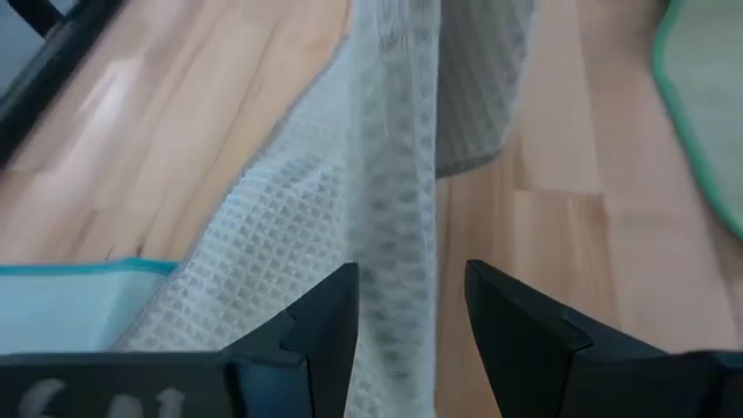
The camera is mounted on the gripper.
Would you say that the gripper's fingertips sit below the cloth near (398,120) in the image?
Yes.

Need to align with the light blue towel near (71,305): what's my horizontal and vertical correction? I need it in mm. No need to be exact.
186 mm to the left and 69 mm down in the gripper frame.

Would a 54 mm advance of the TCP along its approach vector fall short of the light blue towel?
yes

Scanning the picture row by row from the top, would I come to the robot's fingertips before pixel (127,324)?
Yes.

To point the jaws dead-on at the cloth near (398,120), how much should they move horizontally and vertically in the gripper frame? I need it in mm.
Aligning the claw with the cloth near (398,120) in the gripper frame takes 4 mm to the left and 44 mm up.

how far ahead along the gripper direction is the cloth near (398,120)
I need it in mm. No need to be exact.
Roughly 9 mm ahead of the tips.

